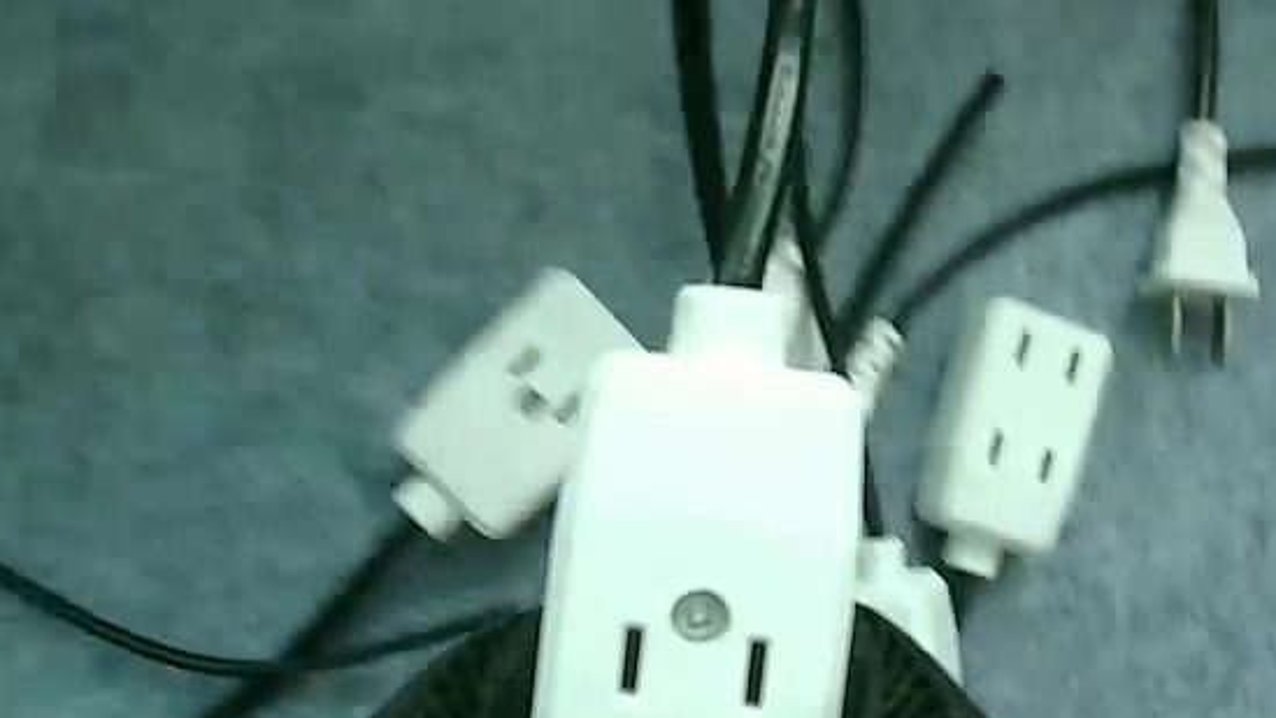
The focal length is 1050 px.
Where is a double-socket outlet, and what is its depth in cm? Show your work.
Position in the image: (1014, 424)
Opposite edges: (932, 415), (1084, 465)
Size in the image = √((1084 - 932)² + (465 - 415)²) = 160 px
Real size ≈ 3.2 cm
Distance = focal length · real size / size in the image = 1050 · 3.2 / 160 = 21.0 cm
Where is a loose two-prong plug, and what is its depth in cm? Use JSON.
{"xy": [1200, 238], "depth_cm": 22.8}
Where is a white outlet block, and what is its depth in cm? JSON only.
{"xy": [693, 589], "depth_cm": 11.2}
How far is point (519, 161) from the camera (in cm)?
20.9
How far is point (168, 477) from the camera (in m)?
0.196
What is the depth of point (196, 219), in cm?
19.8
